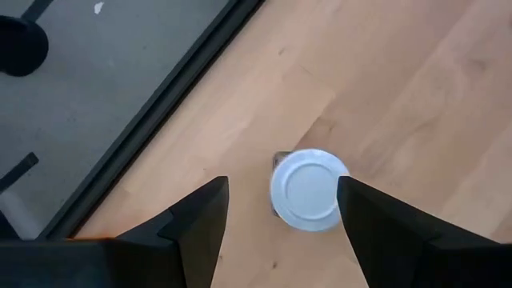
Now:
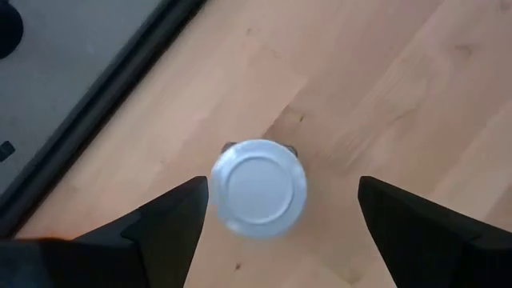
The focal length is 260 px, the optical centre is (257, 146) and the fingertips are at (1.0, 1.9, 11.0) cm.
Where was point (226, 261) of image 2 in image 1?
[264, 259]
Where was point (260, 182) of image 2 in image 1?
[313, 185]
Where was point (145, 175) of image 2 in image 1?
[189, 181]
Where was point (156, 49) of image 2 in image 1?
[200, 70]
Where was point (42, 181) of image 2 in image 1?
[101, 186]
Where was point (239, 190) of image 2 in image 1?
[297, 191]
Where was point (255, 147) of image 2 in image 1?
[308, 155]
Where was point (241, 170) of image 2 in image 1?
[298, 175]
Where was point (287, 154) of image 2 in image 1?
[336, 161]
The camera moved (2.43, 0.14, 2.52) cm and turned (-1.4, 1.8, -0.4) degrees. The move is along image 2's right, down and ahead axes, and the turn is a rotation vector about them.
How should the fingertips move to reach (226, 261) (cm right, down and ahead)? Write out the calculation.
Same point in image 1: (264, 259)
Lens distortion: small
Corrected for the turn = (264, 259) rotated by (1.4, -1.8, 0.4) degrees = (255, 252)
Disparity in x = 255 - 226 = 29 px
Pixels from centre = 255 - 257 = -2 px
Depth = (focal length * move right - pixels from centre * move ahead) / disparity = (260 * 2.43 - (-2) * 2.52) / 29 = (631.8 - (-5.04)) / 29 = 636.84 / 29 = 22.0 cm
Right of the camera = (x - centre x) * depth / focal length = (226 - 257) * 22.0 / 260 = -2.6 cm
Down from the camera = (y - centre y) * depth / focal length = (261 - 146) * 22.0 / 260 = 9.7 cm
Offset = (right, down, depth) - fingertips = (-2.6, 9.7, 22.0) - (1.0, 1.9, 11.0) = (-3.6, 7.8, 11.0) cm
Between the fingers? no
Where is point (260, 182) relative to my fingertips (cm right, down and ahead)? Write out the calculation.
Same point in image 1: (313, 185)
Lens distortion: small
Corrected for the turn = (313, 185) rotated by (1.4, -1.8, 0.4) degrees = (304, 179)
Disparity in x = 304 - 260 = 44 px
Pixels from centre = 304 - 257 = 47 px
Depth = (focal length * move right - pixels from centre * move ahead) / disparity = (260 * 2.43 - 47 * 2.52) / 44 = (631.8 - 118.44) / 44 = 513.36 / 44 = 11.7 cm
Right of the camera = (x - centre x) * depth / focal length = (260 - 257) * 11.7 / 260 = 0.1 cm
Down from the camera = (y - centre y) * depth / focal length = (182 - 146) * 11.7 / 260 = 1.6 cm
Offset = (right, down, depth) - fingertips = (0.1, 1.6, 11.7) - (1.0, 1.9, 11.0) = (-0.9, -0.3, 0.7) cm
Between the fingers? maybe
